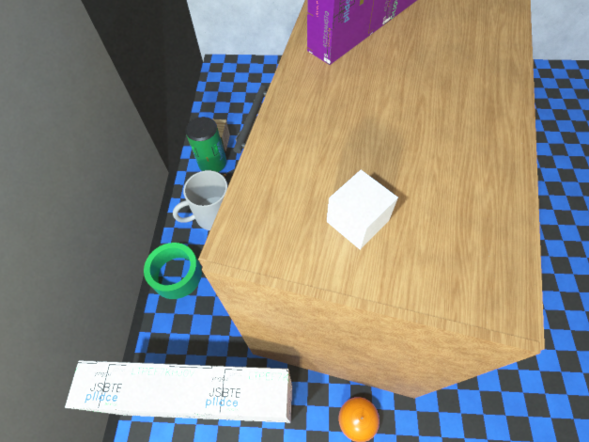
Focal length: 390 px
Comparing the mug at <203, 195> with pixel <154, 233>, the object at greater depth is pixel <154, 233>.
The photo places the box at <182, 391> at a depth of 50.3 cm.
From where the picture was taken, the can at <206, 144> is about 81.1 cm away.
In camera coordinates, the block at <360, 209> has a depth of 33.2 cm.
The 3D distance between the block at <360, 209> and the can at <206, 144> comes to 55.5 cm.
